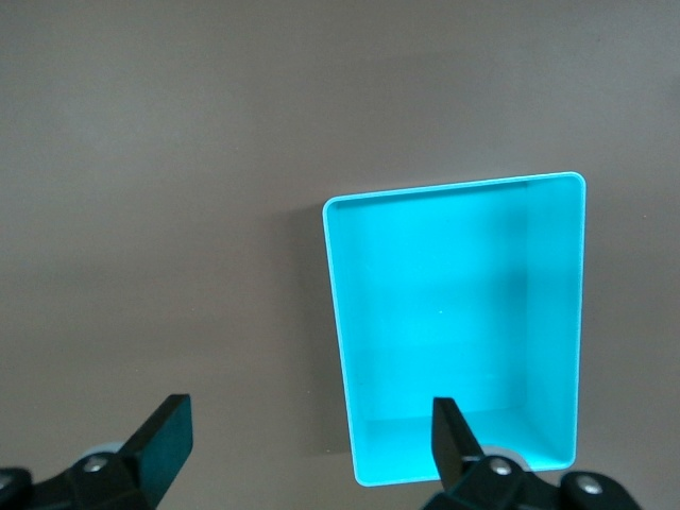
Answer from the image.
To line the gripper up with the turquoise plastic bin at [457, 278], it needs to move 15 cm to the right.
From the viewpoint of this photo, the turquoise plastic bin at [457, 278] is 50 cm away.
